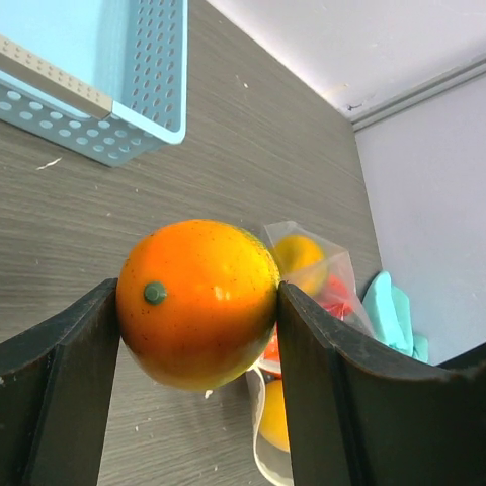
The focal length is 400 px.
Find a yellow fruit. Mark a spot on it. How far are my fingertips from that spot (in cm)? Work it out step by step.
Where the fingertips would meet: pixel (195, 290), depth ≈ 14.9 cm
Yellow fruit: pixel (274, 420), depth ≈ 33.6 cm
Forward = object depth − fingertip depth = 33.6 − 14.9 = 18.7 cm
Right of the fingertips ≈ 6.4 cm
Down from the fingertips ≈ 13.2 cm
Distance = √(forward² + right² + down²) = √(18.7² + 6.4² + 13.2²) = 23.8 cm
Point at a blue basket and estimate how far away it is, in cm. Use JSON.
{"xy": [105, 105], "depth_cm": 25.3}
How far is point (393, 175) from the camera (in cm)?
84.2
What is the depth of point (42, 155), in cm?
30.6
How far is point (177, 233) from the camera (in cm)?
12.7
